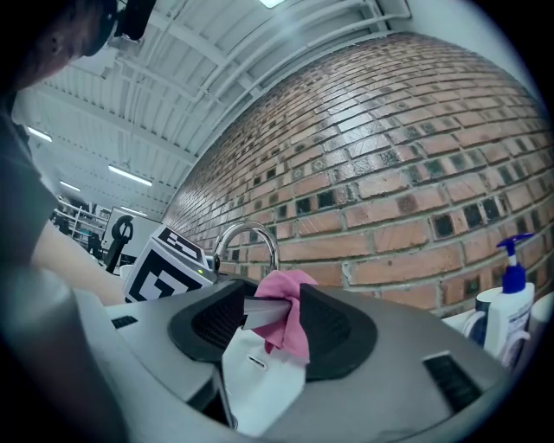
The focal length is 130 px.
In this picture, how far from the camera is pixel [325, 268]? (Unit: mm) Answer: Its depth is about 278 millimetres.
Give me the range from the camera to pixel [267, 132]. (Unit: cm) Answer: It's 63.6 centimetres away.
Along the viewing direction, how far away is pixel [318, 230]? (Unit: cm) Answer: The depth is 31.6 centimetres.
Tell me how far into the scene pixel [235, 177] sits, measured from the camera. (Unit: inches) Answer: About 27.6 inches from the camera.
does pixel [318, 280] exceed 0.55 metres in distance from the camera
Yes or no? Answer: No.
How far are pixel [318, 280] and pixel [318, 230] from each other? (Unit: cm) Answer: My estimate is 12.1 centimetres.
